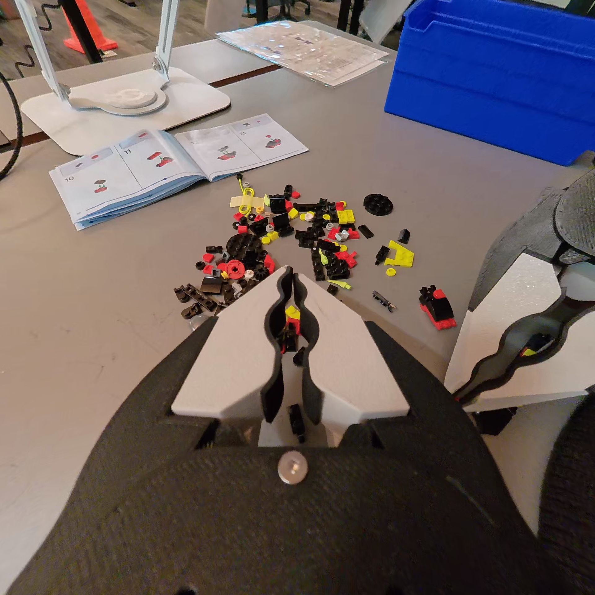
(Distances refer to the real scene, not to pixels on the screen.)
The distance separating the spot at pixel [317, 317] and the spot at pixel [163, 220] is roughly 8.4in.
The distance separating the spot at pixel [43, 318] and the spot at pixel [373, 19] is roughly 139.6in.
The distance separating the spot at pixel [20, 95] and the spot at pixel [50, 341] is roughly 15.4in.
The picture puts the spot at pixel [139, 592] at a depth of 1.4in.
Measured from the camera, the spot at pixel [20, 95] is 13.1in away.
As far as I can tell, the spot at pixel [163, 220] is 9.5in from the camera.
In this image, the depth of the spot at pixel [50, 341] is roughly 6.9in.
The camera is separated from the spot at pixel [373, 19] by 93.0in.
